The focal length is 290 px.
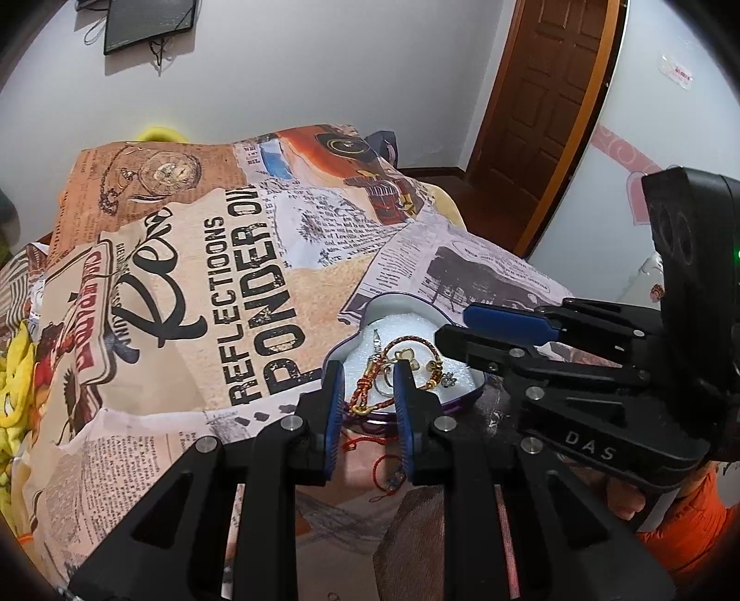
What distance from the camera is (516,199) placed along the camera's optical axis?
5.590ft

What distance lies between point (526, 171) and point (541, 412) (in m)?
1.984

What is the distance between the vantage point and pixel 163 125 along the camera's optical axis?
2.667 feet

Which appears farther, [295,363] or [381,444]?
[295,363]

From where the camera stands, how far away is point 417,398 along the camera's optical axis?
9.4cm

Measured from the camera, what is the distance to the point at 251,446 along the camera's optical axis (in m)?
0.070

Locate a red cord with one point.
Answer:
[353,442]

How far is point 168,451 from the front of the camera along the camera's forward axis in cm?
11.3

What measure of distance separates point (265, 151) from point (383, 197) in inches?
14.81

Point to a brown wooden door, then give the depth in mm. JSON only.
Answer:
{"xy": [550, 93], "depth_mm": 1150}

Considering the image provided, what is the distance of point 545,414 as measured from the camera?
0.250 feet

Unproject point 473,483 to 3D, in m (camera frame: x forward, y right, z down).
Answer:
(0.054, 0.024, 0.044)

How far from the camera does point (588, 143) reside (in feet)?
2.445

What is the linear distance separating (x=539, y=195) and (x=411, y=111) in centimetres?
98.5

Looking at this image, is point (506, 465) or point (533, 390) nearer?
point (506, 465)

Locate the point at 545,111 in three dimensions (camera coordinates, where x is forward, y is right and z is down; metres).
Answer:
(1.242, 1.101, -1.174)

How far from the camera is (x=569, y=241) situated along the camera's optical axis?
983mm

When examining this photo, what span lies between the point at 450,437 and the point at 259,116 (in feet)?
4.748

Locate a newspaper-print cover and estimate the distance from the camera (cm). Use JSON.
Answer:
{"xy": [194, 296], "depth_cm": 21.8}

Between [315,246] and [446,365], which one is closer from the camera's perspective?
[446,365]
